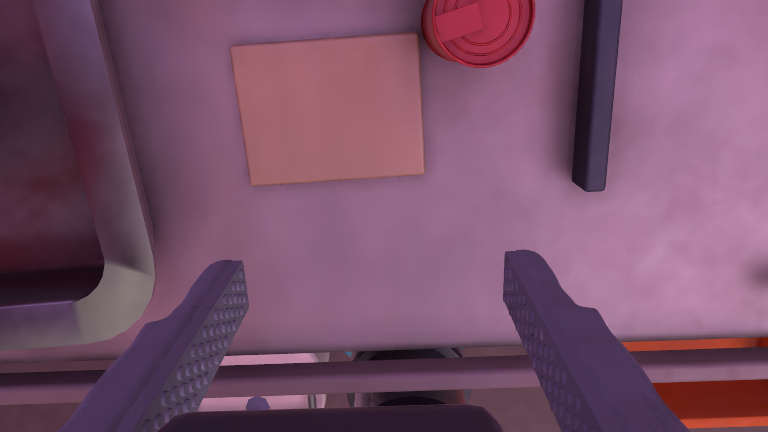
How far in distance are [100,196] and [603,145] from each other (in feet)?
1.07

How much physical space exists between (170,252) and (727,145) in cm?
42.5

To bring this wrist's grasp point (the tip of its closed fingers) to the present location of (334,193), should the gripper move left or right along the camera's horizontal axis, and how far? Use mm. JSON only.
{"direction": "left", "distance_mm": 34}

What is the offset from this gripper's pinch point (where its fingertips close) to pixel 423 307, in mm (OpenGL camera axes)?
(35, -54, -260)

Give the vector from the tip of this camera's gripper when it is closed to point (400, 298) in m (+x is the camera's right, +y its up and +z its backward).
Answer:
(0.016, -0.046, -0.257)

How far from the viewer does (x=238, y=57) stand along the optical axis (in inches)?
14.22

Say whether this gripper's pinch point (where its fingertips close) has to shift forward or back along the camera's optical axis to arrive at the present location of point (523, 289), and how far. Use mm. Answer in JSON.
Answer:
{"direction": "back", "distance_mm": 26}

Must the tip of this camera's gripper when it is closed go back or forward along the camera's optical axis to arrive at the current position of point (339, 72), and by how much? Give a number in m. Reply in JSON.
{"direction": "forward", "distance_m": 0.197}

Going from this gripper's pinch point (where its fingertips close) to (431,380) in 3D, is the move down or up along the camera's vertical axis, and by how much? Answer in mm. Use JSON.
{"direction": "down", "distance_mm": 110}

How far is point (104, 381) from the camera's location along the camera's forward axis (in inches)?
4.20

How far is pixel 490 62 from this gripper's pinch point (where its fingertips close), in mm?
167

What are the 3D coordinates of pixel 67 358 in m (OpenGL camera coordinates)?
(-0.265, -0.119, -0.444)

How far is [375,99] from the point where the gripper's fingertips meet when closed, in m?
0.23

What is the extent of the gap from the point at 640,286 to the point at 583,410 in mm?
364

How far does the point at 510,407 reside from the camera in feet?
4.83

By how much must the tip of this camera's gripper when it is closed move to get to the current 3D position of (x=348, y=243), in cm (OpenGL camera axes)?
(-2.4, -0.1, -24.3)

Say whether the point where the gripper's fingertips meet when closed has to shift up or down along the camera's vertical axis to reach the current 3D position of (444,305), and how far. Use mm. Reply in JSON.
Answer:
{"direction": "down", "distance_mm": 52}

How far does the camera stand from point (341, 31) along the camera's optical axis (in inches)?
14.23

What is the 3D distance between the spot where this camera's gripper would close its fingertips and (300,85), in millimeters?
235

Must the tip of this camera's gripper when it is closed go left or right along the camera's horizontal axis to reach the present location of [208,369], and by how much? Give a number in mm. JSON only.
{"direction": "left", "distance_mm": 41}
